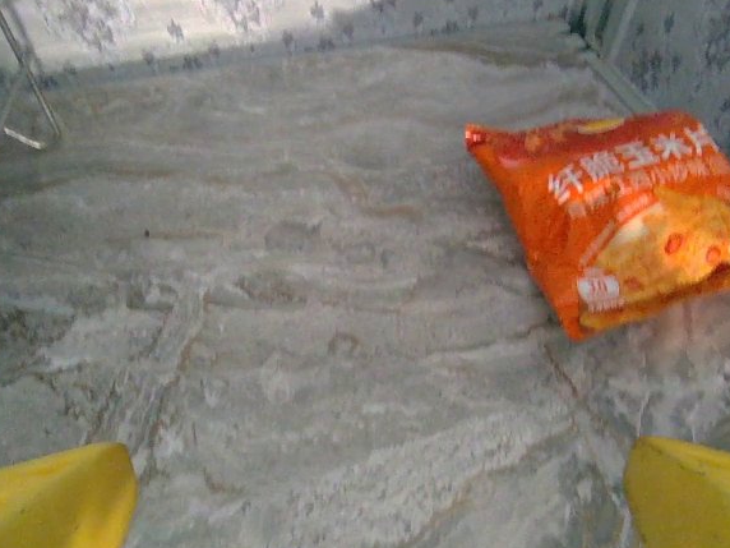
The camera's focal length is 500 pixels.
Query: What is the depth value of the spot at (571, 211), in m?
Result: 0.239 m
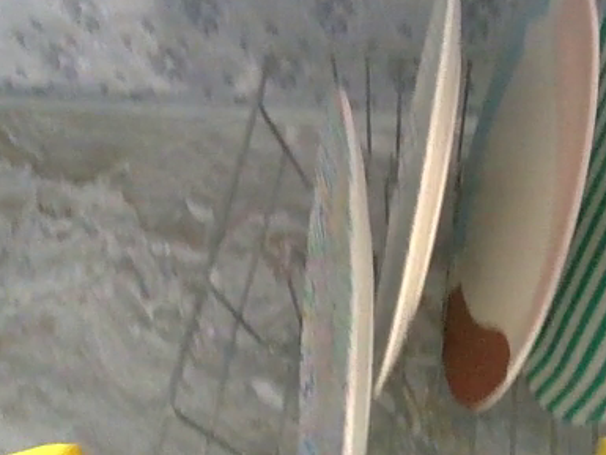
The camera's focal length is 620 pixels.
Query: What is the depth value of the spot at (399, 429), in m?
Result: 0.424 m
